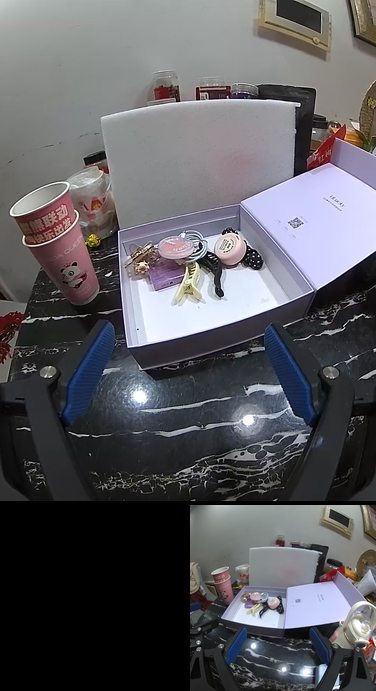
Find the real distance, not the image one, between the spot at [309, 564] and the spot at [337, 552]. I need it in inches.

roughly 13.3 in

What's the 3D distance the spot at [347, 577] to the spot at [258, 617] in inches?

roughly 21.4 in

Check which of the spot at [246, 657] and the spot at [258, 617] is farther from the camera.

the spot at [258, 617]

